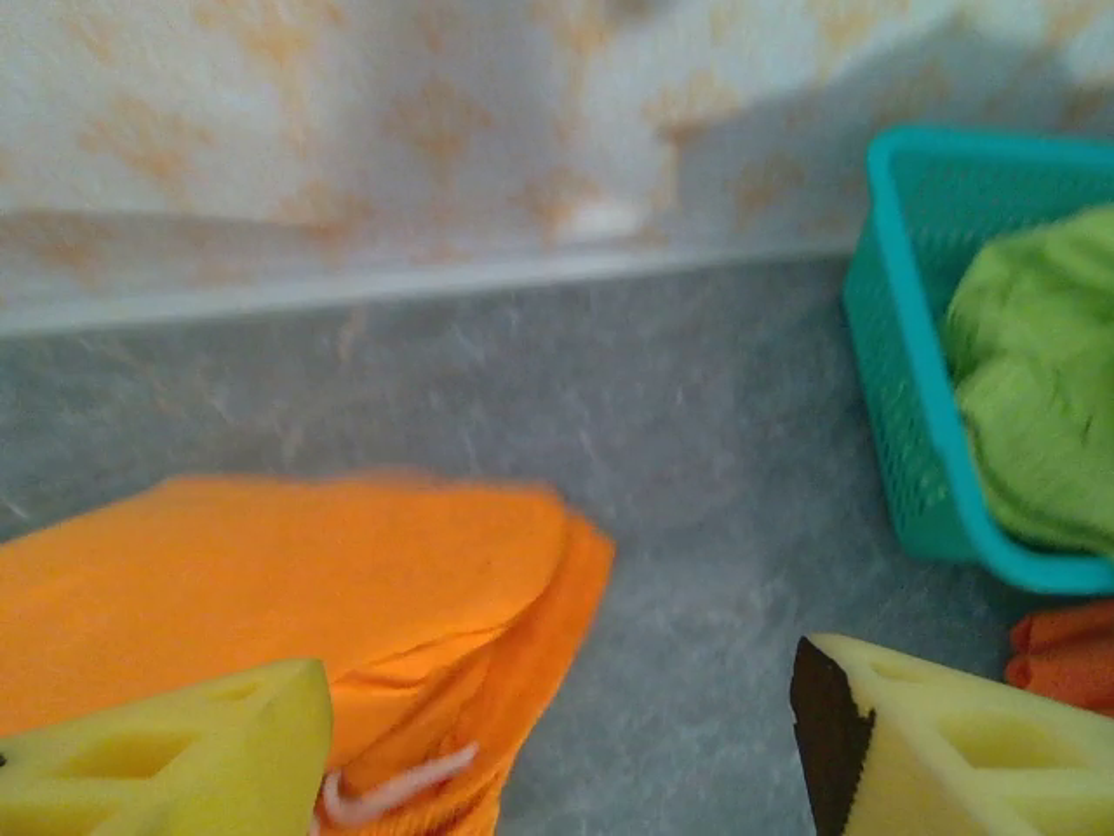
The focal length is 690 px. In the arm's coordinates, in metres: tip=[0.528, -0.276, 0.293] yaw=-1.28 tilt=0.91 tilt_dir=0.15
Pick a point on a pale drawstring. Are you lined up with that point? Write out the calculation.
Pale drawstring: at (394, 788)
Going straight down, the gripper lands at: (466, 726)
Error right in the picture ≈ -0.031 m
Error up in the picture ≈ -0.025 m
Picture right, in the arm's axes = (cos(yaw), sin(yaw)) = (cos(-1.28), sin(-1.28)) = (0.287, -0.958)
Picture up, in the arm's axes = (-sin(yaw), cos(yaw)) = (0.958, 0.287)
Move = error right × picture right + error up × picture up = -0.031 × (0.287, -0.958) + (-0.025) × (0.958, 0.287) = (-0.033, 0.023) m
Target = tip + move = (0.528, -0.276) + (-0.033, 0.023) = (0.495, -0.253) m
Distance to move = √((-0.033)² + 0.023²) = 0.040 m
Lined up (within 0.02 m)? 0.040 ≥ 0.02, so no
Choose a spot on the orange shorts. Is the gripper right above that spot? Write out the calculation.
Orange shorts: at (260, 584)
Going straight down, the gripper lands at: (466, 726)
Error right in the picture ≈ -0.099 m
Error up in the picture ≈ 0.060 m
Picture right, in the arm's axes = (cos(yaw), sin(yaw)) = (cos(-1.28), sin(-1.28)) = (0.287, -0.958)
Picture up, in the arm's axes = (-sin(yaw), cos(yaw)) = (0.958, 0.287)
Move = error right × picture right + error up × picture up = -0.099 × (0.287, -0.958) + 0.060 × (0.958, 0.287) = (0.029, 0.112) m
Target = tip + move = (0.528, -0.276) + (0.029, 0.112) = (0.557, -0.164) m
Distance to move = √(0.029² + 0.112²) = 0.116 m
Lined up (within 0.02 m)? 0.116 ≥ 0.02, so no
